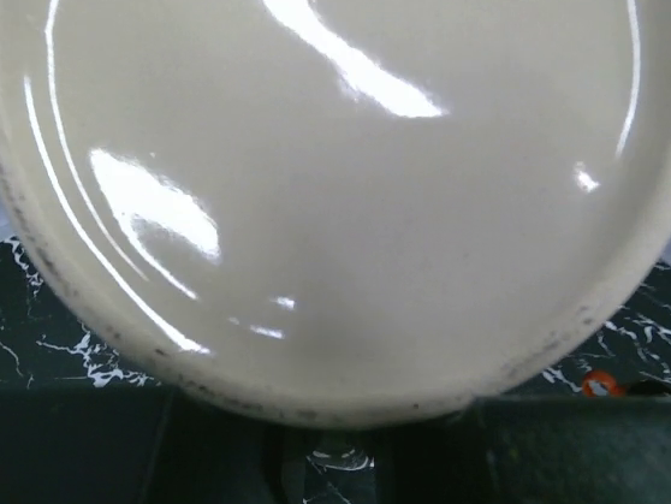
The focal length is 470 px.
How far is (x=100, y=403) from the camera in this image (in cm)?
3.4

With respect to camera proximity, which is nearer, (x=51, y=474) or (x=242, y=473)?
(x=51, y=474)

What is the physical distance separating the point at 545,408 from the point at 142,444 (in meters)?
0.03

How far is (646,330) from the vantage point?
55.0 cm

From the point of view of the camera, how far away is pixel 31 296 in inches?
20.84

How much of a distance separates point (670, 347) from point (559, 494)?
642 millimetres

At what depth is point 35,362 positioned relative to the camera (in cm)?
48.3

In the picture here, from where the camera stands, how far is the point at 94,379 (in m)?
0.48

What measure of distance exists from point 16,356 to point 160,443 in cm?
55.8

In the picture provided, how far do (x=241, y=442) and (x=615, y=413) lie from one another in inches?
1.37

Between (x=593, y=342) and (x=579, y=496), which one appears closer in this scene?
(x=579, y=496)

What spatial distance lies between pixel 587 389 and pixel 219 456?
0.51 metres

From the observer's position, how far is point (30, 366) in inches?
18.90

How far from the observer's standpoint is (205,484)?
46mm

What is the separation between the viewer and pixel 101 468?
31mm

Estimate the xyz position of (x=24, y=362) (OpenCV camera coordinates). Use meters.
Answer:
(-0.318, 0.113, 0.483)

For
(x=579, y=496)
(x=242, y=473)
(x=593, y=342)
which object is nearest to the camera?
(x=579, y=496)

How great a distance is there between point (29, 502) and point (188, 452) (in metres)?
0.01

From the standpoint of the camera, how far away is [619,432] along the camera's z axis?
0.03m

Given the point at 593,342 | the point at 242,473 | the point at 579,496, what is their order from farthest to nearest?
the point at 593,342, the point at 242,473, the point at 579,496

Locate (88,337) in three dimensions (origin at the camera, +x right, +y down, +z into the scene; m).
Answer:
(-0.263, 0.091, 0.503)

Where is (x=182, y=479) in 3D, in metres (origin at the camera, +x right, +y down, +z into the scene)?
(-0.013, 0.020, 0.040)
